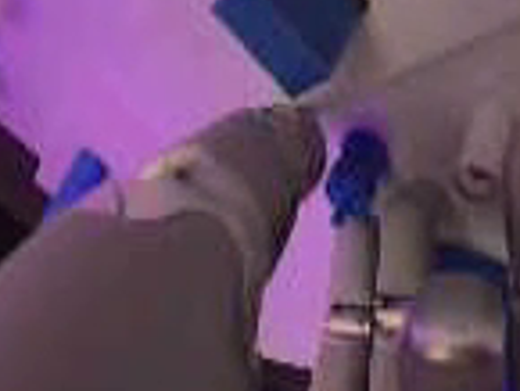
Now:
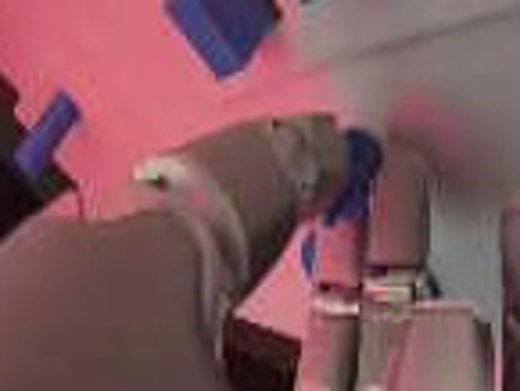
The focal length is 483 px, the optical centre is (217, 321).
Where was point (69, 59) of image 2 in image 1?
[93, 109]
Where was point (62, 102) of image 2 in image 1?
[87, 160]
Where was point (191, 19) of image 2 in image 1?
[250, 21]
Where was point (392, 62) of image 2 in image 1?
[518, 48]
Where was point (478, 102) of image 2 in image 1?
out of view
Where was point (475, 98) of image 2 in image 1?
out of view
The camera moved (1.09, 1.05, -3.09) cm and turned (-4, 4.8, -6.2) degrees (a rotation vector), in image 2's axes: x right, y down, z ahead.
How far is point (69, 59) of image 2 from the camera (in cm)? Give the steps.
Match in image 1: (93, 109)
Lens distortion: too large to triangulate
Depth by eye ≈ 21.5 cm
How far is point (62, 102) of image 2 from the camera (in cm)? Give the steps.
Match in image 1: (87, 160)
Lens distortion: too large to triangulate
Depth by eye ≈ 21.8 cm
